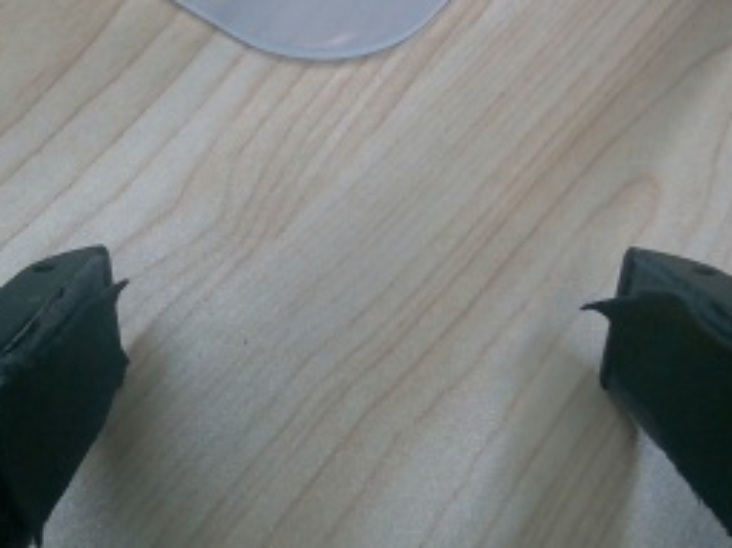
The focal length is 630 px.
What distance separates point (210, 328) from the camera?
10.2 centimetres

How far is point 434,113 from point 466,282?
0.037 m

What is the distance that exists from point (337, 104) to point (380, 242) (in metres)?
0.032

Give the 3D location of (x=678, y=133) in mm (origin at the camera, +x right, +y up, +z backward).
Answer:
(61, 28, -129)

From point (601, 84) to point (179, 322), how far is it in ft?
0.318

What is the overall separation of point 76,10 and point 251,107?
0.156ft

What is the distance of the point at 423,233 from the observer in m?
0.114

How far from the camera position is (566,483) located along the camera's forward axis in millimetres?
97

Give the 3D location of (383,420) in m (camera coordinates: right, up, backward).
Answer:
(0.003, -0.023, -0.098)

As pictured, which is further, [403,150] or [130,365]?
[403,150]

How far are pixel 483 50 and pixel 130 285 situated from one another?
0.285 ft

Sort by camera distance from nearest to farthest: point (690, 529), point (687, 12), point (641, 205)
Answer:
1. point (690, 529)
2. point (641, 205)
3. point (687, 12)

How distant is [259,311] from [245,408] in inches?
0.66

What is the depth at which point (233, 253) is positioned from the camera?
4.29 inches

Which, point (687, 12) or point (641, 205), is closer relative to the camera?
point (641, 205)

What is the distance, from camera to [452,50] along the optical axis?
0.134 m

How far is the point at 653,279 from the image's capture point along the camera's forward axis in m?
0.088

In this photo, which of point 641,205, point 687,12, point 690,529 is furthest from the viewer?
point 687,12

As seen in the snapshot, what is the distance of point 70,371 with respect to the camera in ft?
0.246

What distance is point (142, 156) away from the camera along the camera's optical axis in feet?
0.383

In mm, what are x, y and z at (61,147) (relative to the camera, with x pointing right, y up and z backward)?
(-59, 24, -116)

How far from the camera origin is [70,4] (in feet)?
0.436

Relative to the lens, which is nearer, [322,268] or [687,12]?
[322,268]
